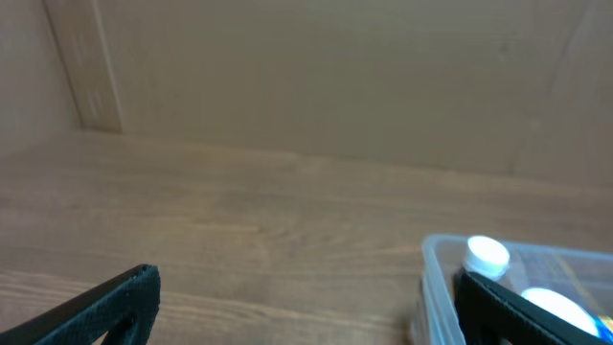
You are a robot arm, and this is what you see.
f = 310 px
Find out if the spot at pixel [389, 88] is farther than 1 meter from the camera no
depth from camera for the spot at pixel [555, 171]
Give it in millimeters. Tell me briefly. The depth of the spot at pixel [555, 171] is 623 millimeters.
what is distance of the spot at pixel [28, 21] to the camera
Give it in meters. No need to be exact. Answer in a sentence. The spot at pixel [28, 21] has a depth from the camera of 0.55 meters.
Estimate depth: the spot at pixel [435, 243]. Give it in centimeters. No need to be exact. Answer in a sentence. The distance from the camera to the spot at pixel [435, 243] is 28 centimeters.
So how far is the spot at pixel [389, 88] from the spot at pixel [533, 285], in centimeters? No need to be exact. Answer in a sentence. Measured in 3D, the distance from the spot at pixel [389, 88] to the spot at pixel [533, 285] is 39 centimeters.
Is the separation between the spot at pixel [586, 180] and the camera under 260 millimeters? no
